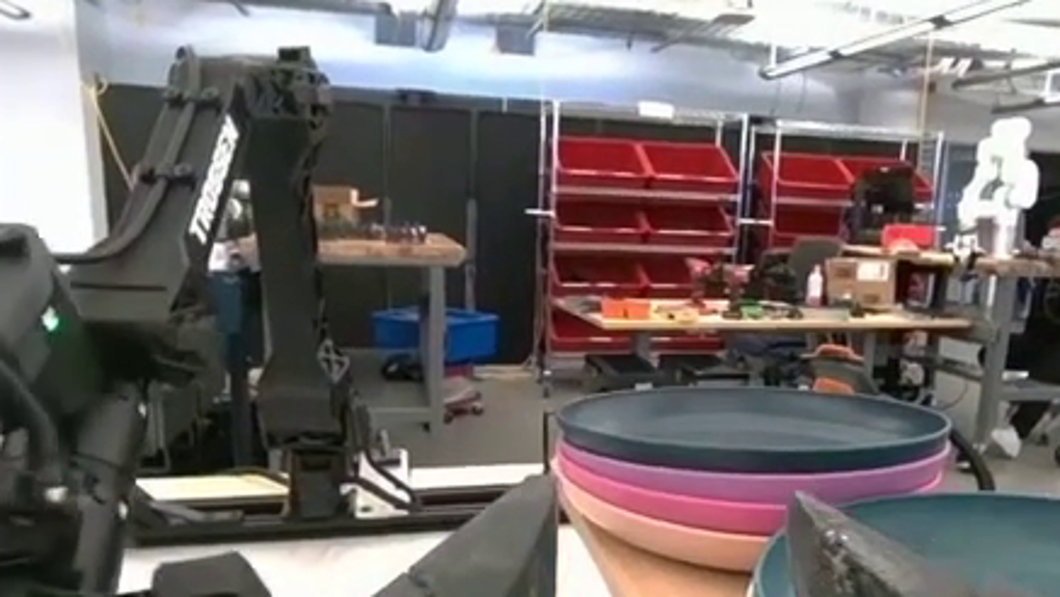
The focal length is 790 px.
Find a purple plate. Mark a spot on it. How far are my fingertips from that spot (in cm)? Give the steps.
Where the fingertips would meet: at (661, 502), depth ≈ 10.9 cm
Purple plate: at (850, 486), depth ≈ 31.9 cm
Forward = object depth − fingertip depth = 31.9 − 10.9 = 21.0 cm
Right of the fingertips ≈ 9.7 cm
Down from the fingertips ≈ 2.9 cm
Straight-line distance = √(forward² + right² + down²) = √(21.0² + 9.7² + 2.9²) = 23.3 cm
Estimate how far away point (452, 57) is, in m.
4.572
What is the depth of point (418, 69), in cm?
455.3
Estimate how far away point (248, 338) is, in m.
2.552
